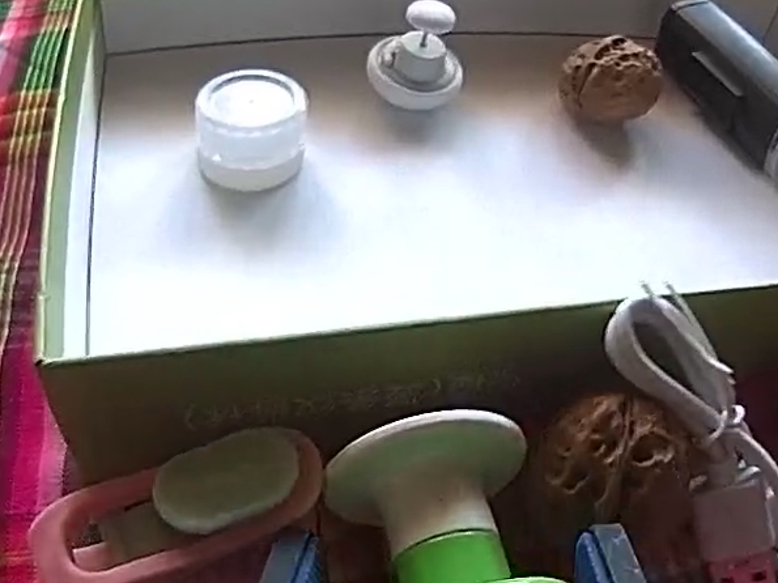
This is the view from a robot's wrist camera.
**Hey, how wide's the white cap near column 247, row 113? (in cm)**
approx. 2.5 centimetres

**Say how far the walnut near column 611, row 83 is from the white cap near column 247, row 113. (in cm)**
approx. 9.6 centimetres

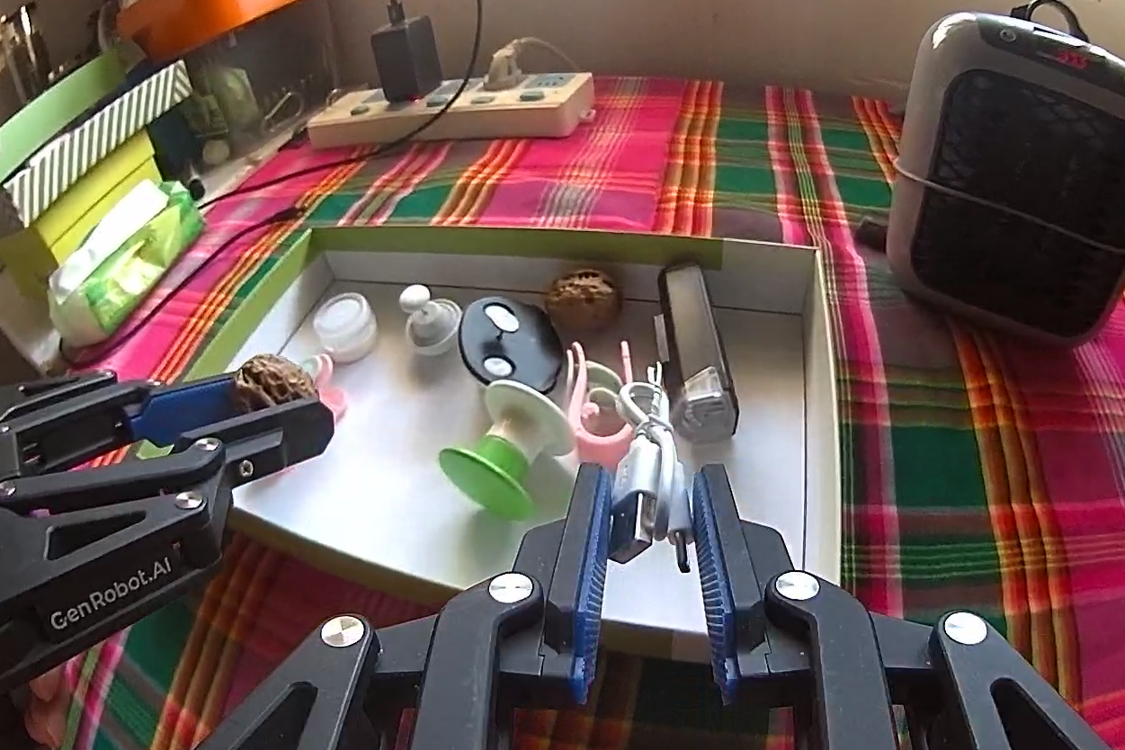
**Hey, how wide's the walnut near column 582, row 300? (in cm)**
approx. 2.9 centimetres

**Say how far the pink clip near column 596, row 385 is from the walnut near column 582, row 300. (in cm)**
approx. 3.3 centimetres

